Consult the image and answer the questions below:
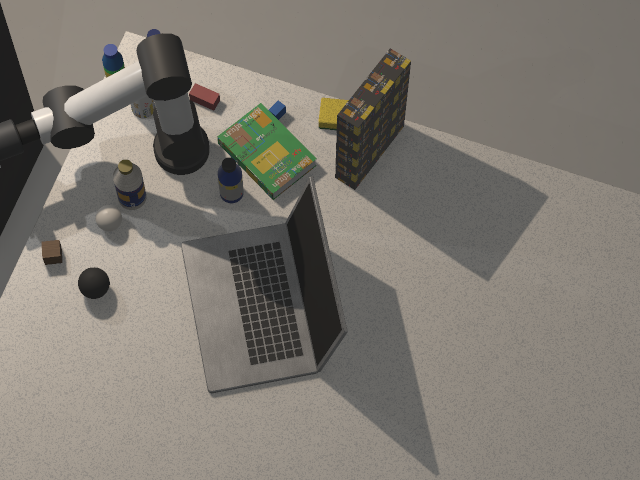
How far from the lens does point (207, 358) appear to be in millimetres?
3503

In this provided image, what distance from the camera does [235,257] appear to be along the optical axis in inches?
141.58

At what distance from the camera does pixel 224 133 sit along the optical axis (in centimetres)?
369.1

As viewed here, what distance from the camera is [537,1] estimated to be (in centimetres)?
480.8

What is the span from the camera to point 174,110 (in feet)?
11.37

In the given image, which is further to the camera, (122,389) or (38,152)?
(38,152)

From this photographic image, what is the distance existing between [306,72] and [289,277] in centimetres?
125.7

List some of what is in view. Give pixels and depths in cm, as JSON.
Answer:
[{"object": "bottle", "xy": [129, 185], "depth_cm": 355.1}]

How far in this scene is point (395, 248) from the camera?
3.62m

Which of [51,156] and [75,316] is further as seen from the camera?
[51,156]

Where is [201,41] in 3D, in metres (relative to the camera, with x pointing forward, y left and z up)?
(4.748, 0.333, 0.558)

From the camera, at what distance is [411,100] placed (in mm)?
4676

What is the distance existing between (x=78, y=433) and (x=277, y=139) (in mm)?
771

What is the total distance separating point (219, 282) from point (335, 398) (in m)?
0.35

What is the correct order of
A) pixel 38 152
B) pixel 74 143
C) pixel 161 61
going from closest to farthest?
pixel 161 61, pixel 74 143, pixel 38 152

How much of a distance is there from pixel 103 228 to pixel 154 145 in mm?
222

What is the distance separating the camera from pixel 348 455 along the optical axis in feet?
11.26

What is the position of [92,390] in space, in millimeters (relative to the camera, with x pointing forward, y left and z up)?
(3486, 470, -311)
